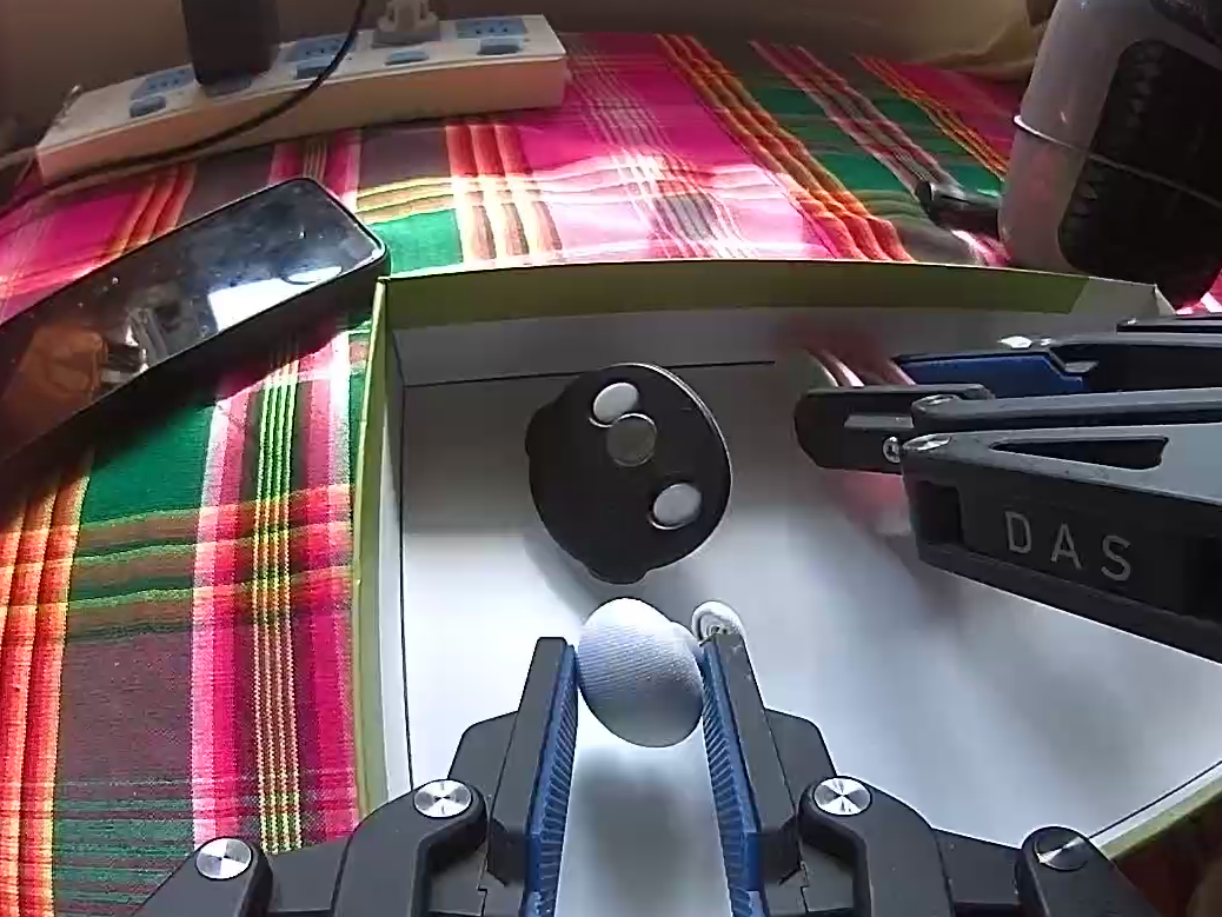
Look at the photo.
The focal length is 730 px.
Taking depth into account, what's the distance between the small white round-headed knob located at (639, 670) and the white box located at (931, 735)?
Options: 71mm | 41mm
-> 71mm
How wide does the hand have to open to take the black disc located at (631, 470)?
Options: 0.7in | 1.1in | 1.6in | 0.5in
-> 1.6in
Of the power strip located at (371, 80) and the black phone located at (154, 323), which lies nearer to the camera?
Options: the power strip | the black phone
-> the black phone
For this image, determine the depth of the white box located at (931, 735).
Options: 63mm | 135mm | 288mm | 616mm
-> 135mm
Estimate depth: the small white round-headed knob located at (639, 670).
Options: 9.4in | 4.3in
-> 4.3in
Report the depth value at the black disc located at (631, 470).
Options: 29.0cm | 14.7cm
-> 14.7cm
